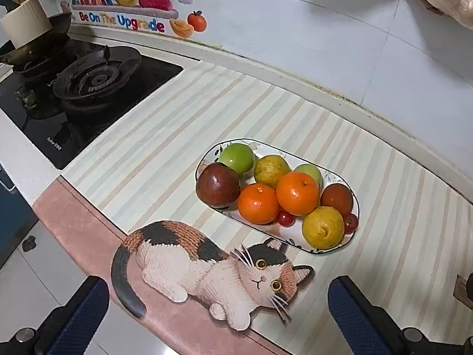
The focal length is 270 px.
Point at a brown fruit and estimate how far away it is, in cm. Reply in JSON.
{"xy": [218, 183], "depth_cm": 36.8}
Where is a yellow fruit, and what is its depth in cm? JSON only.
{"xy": [323, 226], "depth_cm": 34.2}
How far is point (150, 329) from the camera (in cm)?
34.8
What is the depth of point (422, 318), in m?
0.320
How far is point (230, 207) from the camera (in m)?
0.418
